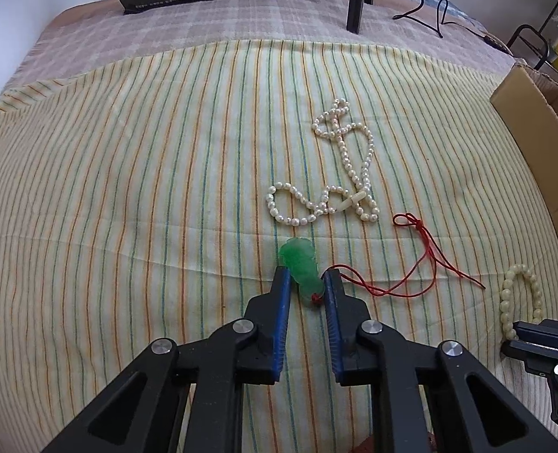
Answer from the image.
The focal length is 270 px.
Need depth of the point at (129,328) from the camera. In mm, please. Digits only. -> 106
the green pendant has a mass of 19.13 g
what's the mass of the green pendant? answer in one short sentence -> the green pendant has a mass of 19.13 g.
More than 130 mm between the camera and the point at (334,104)? -> Yes.
Depth to the point at (103,162), please. In mm, please. Digits only. -> 136
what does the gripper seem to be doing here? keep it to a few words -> picking up a green pendant
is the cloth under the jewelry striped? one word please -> yes
The green pendant @ (299,266) and the point at (155,70): which of them is farther from the lens? -> point at (155,70)
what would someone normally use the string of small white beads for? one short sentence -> it's normally worn as jewelry.
